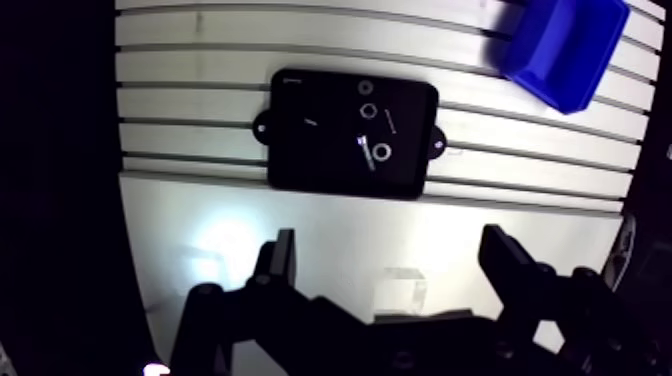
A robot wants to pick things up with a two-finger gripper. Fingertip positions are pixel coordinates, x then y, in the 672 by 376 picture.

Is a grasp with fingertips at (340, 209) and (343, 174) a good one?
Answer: Yes

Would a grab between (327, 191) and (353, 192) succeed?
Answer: No

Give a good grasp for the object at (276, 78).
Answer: [[343, 203], [345, 181]]

